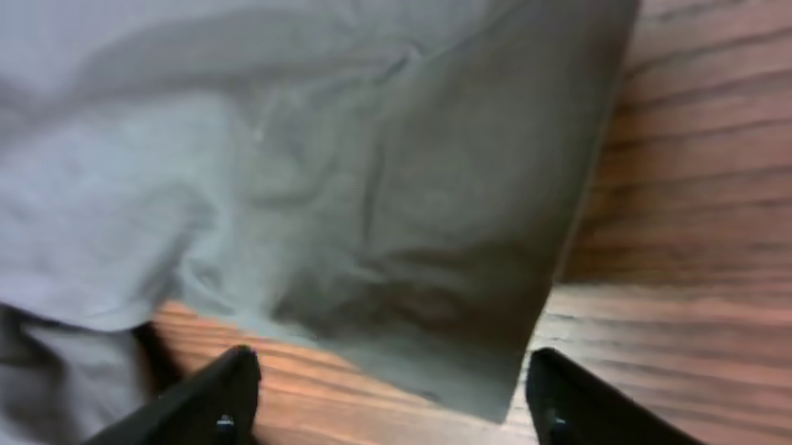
1. Work out how far left or right the wrinkled grey cloth at (295, 162) is from the claw. Use centimeters.
left by 3.0 centimeters
2. For alignment with the wrinkled grey cloth at (295, 162), how much vertical motion in the tool frame does the gripper need in centimeters?
up by 3.6 centimeters
3. How far from the camera would you say the wrinkled grey cloth at (295, 162) is in centimeters?
12.4 centimeters
